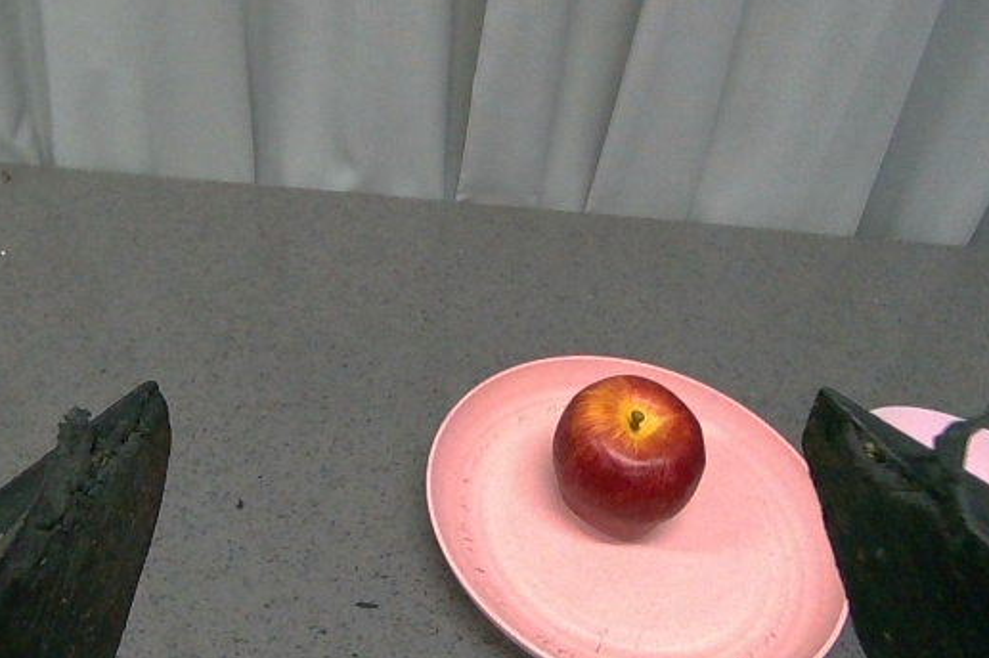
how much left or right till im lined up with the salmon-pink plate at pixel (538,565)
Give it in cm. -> Should be 5.8 centimetres right.
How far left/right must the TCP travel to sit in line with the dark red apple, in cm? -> 10.2 centimetres right, roughly.
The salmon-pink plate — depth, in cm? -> I'd say 40.5 centimetres.
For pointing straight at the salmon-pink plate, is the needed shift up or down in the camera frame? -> Down from the camera's view.
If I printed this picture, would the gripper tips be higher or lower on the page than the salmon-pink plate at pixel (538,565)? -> In the picture, the gripper tips appear higher than the salmon-pink plate at pixel (538,565).
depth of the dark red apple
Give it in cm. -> About 39.1 centimetres.
